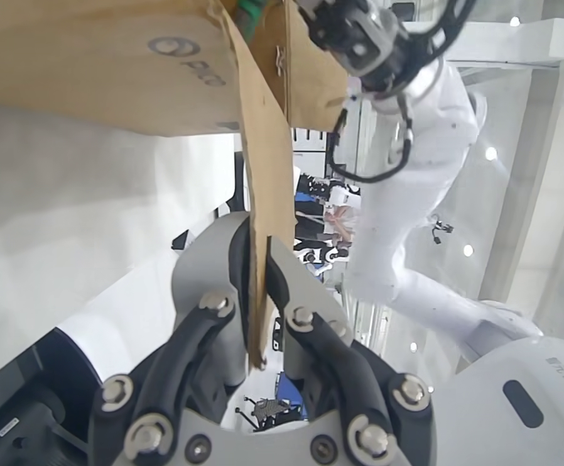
Camera-wise, point (160, 240) or point (17, 114), which is closer?
=> point (17, 114)
Which is farther from the spot the photo was taken from, point (511, 7) or point (195, 216)?
=> point (511, 7)
Point (22, 292) is how far from the camera? In inches, please. Roughly is fine.
=> 8
Work out how far point (17, 114) is from point (248, 305). In inches, please. Roughly is fine.
=> 9
Point (547, 219) and point (248, 305): which of them is farther from the lens?
=> point (547, 219)
Estimate the real-world distance between point (195, 216) and point (22, 292). In inches, please. Roughly is fine.
=> 13
Give the 3D distance separating point (160, 240) and point (511, 7). In inches, please. Roughly is fine.
=> 255
